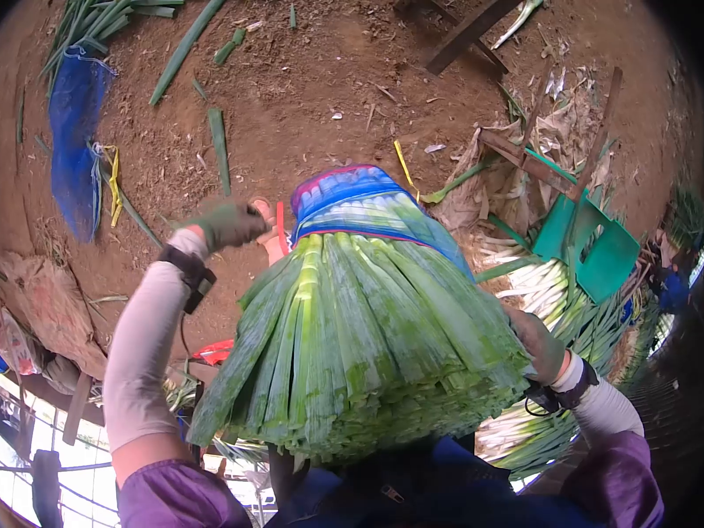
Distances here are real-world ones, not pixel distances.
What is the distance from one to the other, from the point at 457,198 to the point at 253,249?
2.294ft

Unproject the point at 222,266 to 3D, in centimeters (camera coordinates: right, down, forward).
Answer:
(-43.4, 0.6, 84.1)

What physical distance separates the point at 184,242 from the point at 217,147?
0.44 meters

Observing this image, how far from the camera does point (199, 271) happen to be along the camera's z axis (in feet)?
0.97

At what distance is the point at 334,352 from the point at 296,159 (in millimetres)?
563

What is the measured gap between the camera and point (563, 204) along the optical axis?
63.8 cm

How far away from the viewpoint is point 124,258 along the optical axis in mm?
753

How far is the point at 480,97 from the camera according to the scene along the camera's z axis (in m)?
0.63

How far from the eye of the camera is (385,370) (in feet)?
0.58

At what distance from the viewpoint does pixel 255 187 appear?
693 mm

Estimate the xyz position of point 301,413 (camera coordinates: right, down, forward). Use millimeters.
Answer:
(-42, 130, 207)

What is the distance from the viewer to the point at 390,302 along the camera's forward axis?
24.4cm

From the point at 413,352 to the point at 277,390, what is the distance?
12.9cm

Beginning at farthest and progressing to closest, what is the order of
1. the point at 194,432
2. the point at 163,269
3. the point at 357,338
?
the point at 163,269 > the point at 357,338 > the point at 194,432

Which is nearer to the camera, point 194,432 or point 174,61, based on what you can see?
point 194,432

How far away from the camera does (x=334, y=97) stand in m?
0.58

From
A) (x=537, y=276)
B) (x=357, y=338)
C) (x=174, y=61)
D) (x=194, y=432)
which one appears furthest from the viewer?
(x=537, y=276)

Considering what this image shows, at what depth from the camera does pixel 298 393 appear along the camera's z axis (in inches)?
8.85

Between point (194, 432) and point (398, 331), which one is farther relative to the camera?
point (398, 331)

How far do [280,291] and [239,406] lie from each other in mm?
157

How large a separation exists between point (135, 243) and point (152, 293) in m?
0.73

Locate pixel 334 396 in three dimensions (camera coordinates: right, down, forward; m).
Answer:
(-0.014, 0.116, 0.216)
